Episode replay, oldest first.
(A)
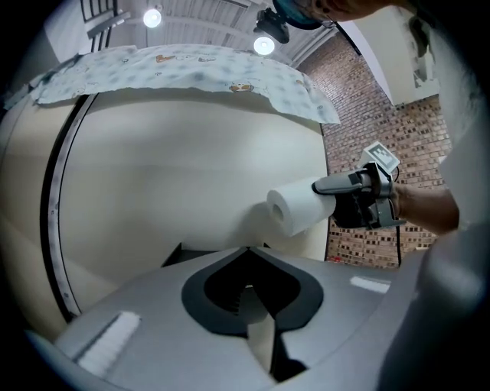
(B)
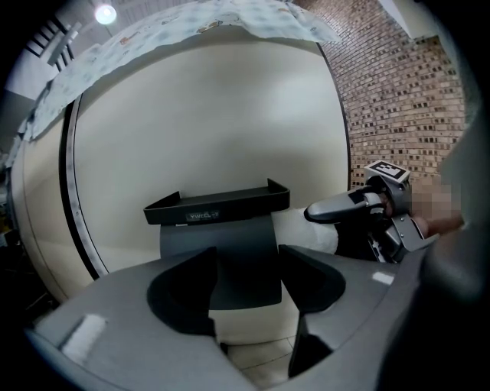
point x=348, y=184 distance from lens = 23.5 cm
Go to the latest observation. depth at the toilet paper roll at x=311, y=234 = 12.1 cm
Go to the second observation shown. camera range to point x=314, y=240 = 11.8 cm
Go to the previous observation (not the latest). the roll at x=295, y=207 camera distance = 16.9 cm
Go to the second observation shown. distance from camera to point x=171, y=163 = 19.9 cm
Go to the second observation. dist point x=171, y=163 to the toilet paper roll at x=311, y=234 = 25.6 cm
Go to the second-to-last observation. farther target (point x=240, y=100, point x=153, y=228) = point x=240, y=100
